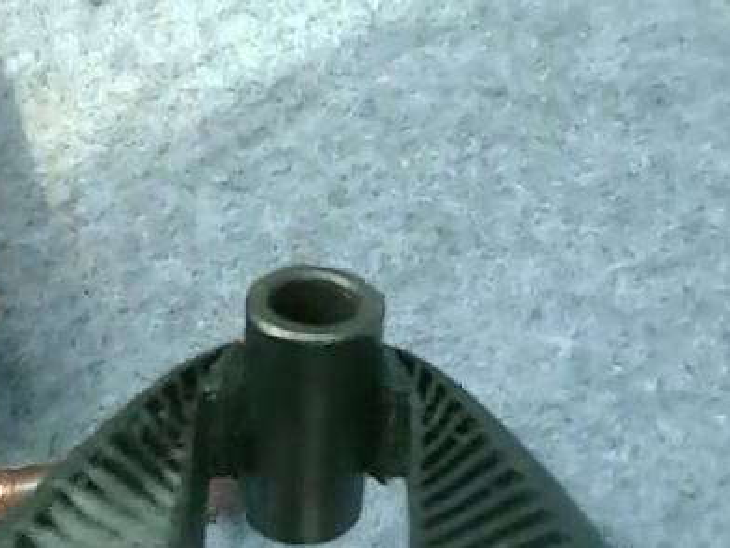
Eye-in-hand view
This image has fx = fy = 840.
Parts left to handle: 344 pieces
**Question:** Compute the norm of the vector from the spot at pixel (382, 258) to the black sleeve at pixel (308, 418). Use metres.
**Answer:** Around 0.066m.

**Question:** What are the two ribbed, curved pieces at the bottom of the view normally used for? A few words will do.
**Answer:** gripping and holding objects

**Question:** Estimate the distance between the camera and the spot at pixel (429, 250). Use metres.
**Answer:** Around 0.173m.

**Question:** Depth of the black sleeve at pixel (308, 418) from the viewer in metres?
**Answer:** Around 0.113m.

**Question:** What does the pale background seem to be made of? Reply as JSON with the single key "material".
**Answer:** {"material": "felt-like fabric"}

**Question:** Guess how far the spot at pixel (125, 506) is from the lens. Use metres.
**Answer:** Around 0.092m.

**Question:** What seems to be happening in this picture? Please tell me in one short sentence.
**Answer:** A gripper is holding a dark hollow cylinder over a pale, fuzzy surface.

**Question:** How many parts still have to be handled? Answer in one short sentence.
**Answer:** There are 344 pieces left to handle.

